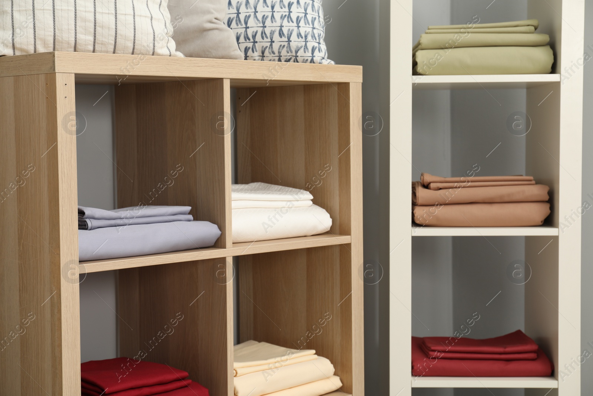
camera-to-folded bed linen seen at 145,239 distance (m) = 1.8
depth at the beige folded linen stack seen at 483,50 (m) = 2.1
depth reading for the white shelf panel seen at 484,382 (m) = 2.1
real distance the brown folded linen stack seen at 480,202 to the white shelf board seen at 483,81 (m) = 0.3
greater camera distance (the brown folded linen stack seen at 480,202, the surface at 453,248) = surface at 453,248
